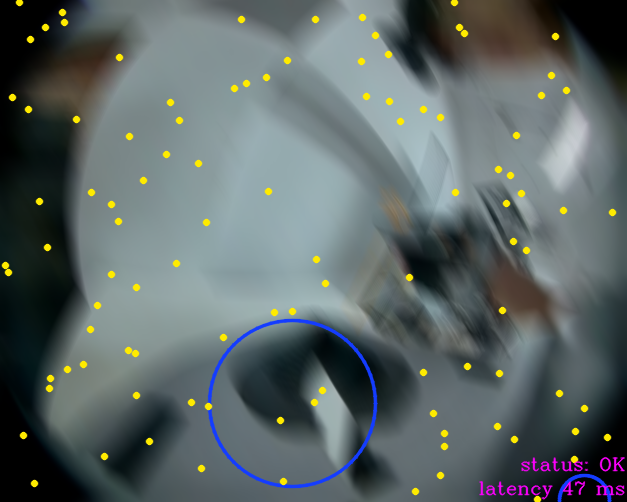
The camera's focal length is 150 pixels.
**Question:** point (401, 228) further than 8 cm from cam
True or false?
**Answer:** true

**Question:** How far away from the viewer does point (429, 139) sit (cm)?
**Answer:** 76.2

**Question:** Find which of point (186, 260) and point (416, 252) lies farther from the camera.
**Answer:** point (186, 260)

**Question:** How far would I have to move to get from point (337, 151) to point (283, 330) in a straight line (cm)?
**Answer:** 72.0

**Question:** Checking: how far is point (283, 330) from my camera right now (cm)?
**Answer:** 8.8

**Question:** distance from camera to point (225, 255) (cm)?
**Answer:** 51.4

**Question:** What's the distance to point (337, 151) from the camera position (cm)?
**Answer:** 59.0

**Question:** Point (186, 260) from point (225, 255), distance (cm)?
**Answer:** 21.2

